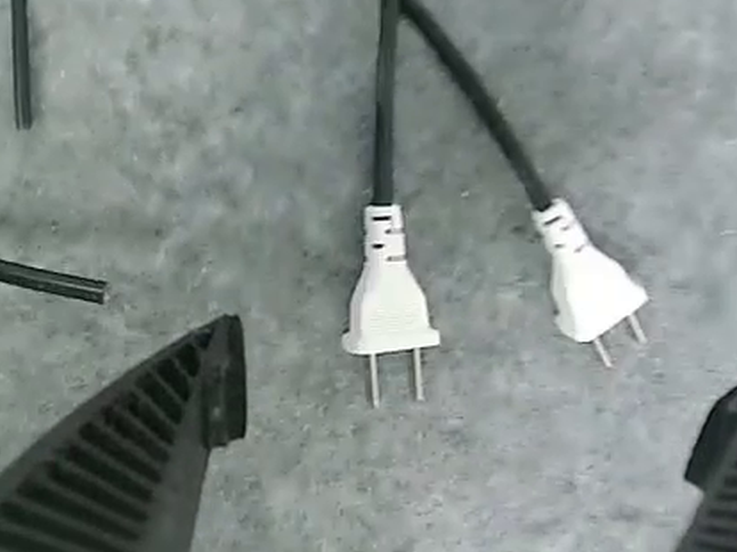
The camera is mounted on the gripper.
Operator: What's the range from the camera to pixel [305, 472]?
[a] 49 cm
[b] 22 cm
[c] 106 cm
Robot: b
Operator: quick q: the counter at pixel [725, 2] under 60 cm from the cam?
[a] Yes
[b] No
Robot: a
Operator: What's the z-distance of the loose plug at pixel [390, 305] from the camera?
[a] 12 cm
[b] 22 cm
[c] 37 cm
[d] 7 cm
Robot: b
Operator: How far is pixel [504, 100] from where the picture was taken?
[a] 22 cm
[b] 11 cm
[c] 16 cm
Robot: a
